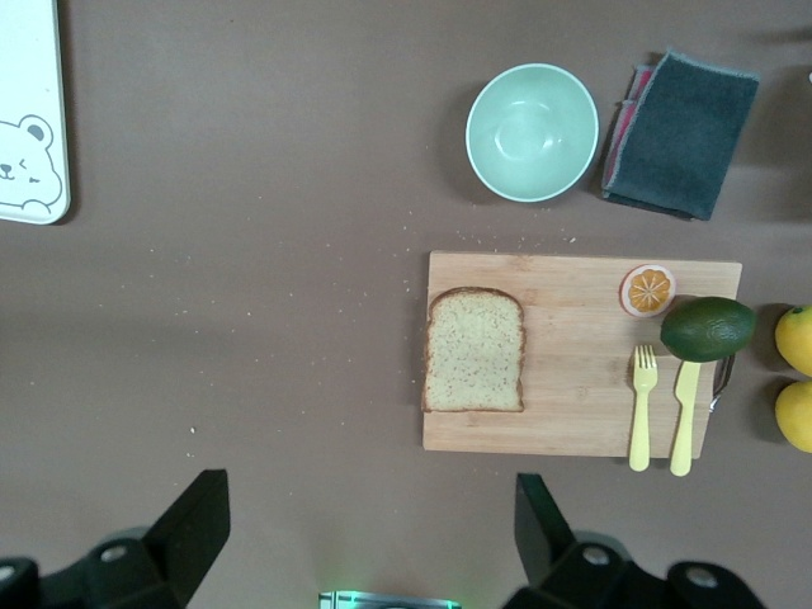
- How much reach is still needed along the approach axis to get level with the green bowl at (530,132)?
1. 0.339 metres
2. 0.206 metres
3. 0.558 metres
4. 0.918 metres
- 1. 0.339 metres
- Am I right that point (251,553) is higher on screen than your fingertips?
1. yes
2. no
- 2. no
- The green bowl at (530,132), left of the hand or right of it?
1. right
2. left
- 1. right
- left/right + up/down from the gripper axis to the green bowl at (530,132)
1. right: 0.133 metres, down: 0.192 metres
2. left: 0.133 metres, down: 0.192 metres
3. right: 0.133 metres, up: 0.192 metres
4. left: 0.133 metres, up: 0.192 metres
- 3. right: 0.133 metres, up: 0.192 metres
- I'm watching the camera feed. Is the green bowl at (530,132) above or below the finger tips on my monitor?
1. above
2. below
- 1. above
